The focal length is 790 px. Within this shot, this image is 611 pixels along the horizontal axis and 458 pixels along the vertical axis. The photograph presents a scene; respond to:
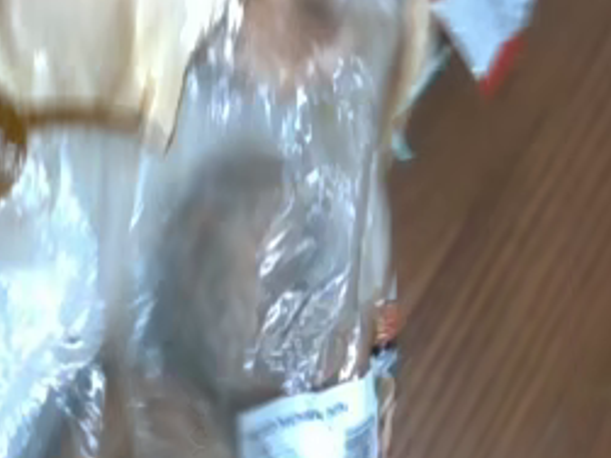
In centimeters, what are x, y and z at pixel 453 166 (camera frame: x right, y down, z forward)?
(4.6, -2.0, 25.0)

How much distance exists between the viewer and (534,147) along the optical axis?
0.905 feet

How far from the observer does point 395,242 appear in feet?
0.772

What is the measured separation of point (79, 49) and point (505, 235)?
179 mm

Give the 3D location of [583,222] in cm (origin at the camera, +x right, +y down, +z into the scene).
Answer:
(10.1, -0.3, 29.7)

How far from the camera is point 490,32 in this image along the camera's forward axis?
8.19 inches

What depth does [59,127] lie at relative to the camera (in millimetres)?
125

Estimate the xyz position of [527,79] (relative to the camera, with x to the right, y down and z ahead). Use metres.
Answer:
(0.074, -0.051, 0.270)

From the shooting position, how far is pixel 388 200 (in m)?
0.232

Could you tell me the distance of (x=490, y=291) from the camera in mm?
266

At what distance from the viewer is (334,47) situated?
6.25 inches

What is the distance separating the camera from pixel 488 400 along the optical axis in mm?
269

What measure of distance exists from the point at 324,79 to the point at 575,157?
162 mm

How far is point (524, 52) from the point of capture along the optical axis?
268 millimetres

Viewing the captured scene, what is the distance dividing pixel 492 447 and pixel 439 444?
0.091 feet
